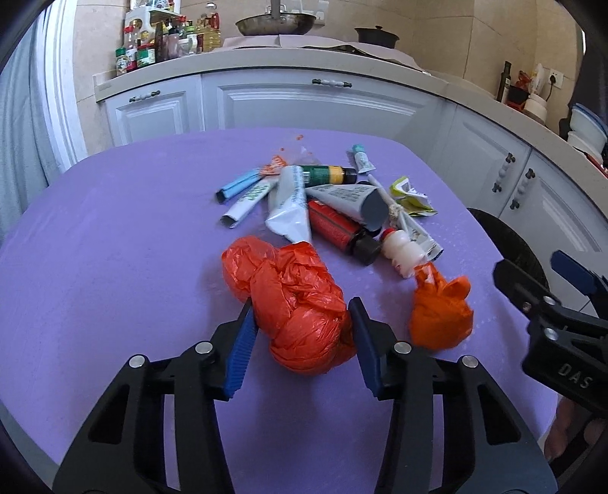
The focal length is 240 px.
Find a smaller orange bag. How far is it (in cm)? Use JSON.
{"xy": [442, 318], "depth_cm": 11.0}
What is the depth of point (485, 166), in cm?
48.7
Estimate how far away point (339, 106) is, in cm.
62.7
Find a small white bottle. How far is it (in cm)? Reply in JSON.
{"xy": [406, 254], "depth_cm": 15.7}
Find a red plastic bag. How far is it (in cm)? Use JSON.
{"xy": [298, 302], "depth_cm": 10.2}
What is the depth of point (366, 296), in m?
0.15
